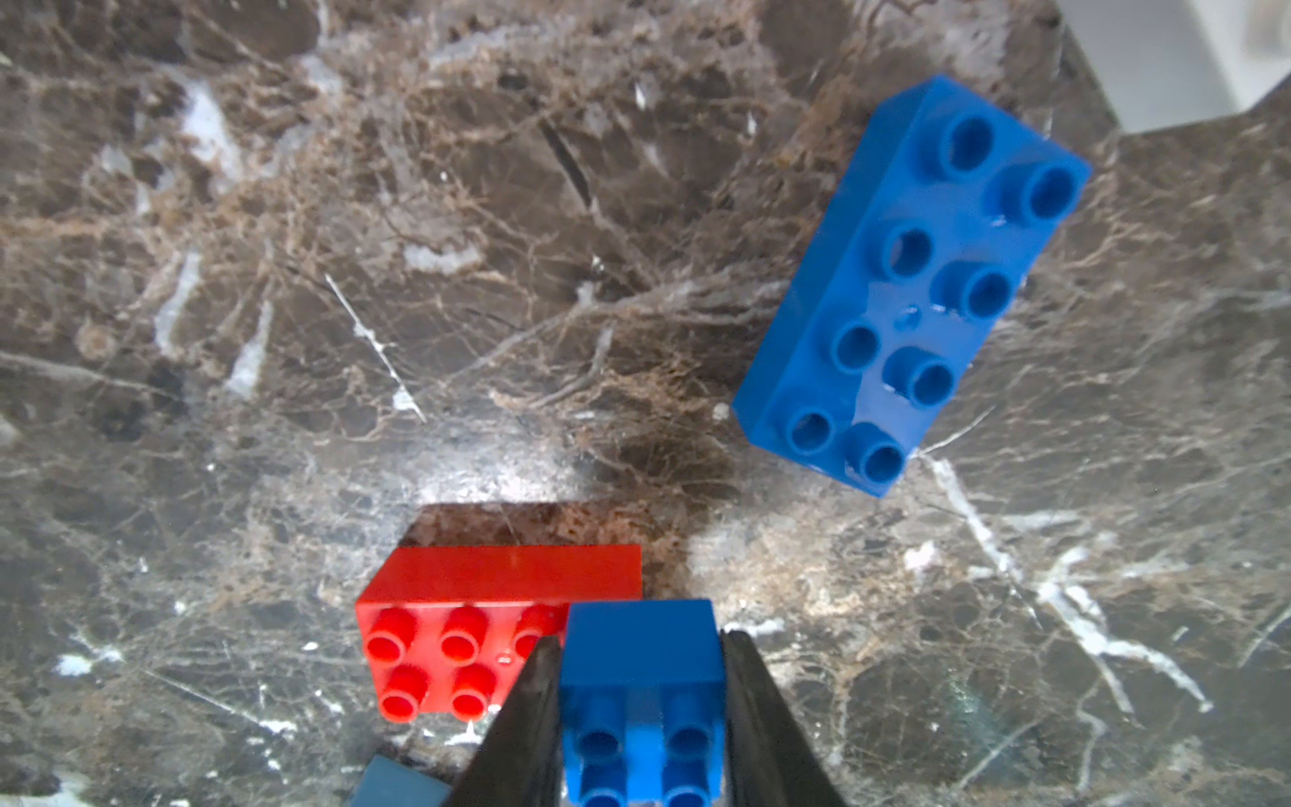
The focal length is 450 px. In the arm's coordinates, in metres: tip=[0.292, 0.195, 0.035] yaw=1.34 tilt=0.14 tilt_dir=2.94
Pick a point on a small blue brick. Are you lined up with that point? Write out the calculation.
Small blue brick: pixel (642, 641)
Going straight down, the gripper lands at: (646, 659)
Gap right in the image ≈ -0.001 m
Gap up in the image ≈ 0.009 m
Image right, in the arm's axes = (cos(yaw), sin(yaw)) = (cos(1.34), sin(1.34)) = (0.229, 0.973)
Image up, in the arm's axes = (-sin(yaw), cos(yaw)) = (-0.973, 0.229)
Move = gap right × image right + gap up × image up = -0.001 × (0.229, 0.973) + 0.009 × (-0.973, 0.229) = (-0.009, 0.001) m
Goal = tip + move = (0.292, 0.195) + (-0.009, 0.001) = (0.283, 0.196) m
Length of the move = √((-0.009)² + 0.001²) = 0.009 m
Lined up (within 0.02 m)? 0.009 < 0.02, so yes
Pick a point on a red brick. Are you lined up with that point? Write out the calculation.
Red brick: pixel (487, 588)
Going straight down, the gripper lands at: (646, 659)
Gap right in the image ≈ -0.038 m
Gap up in the image ≈ 0.007 m
Image right, in the arm's axes = (cos(yaw), sin(yaw)) = (cos(1.34), sin(1.34)) = (0.229, 0.973)
Image up, in the arm's axes = (-sin(yaw), cos(yaw)) = (-0.973, 0.229)
Move = gap right × image right + gap up × image up = -0.038 × (0.229, 0.973) + 0.007 × (-0.973, 0.229) = (-0.016, -0.035) m
Goal = tip + move = (0.292, 0.195) + (-0.016, -0.035) = (0.276, 0.160) m
Length of the move = √((-0.016)² + (-0.035)²) = 0.038 m
Lined up (within 0.02 m)? 0.038 ≥ 0.02, so no
